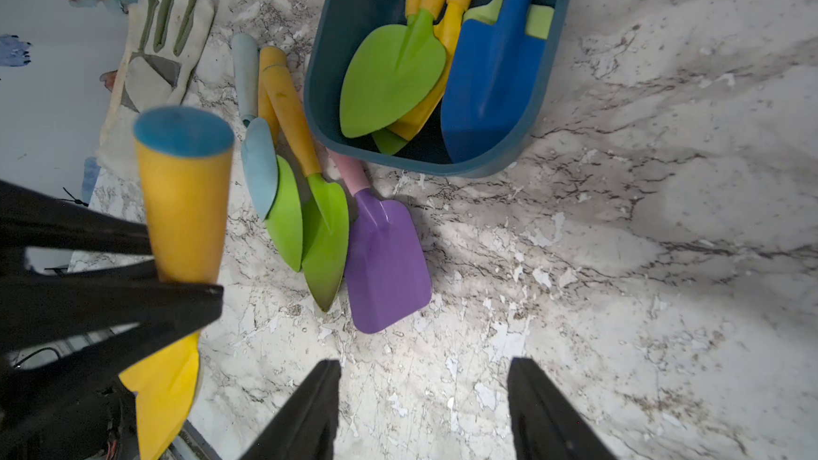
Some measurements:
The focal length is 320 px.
Query: Lateral shift needed to align the end effector with the purple shovel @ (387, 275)?
[1] right by 2.3 cm
[2] left by 2.3 cm
Result: [2] left by 2.3 cm
Query: remaining fingertip advance to the purple shovel?
[1] 13.1 cm
[2] 28.3 cm
Result: [1] 13.1 cm
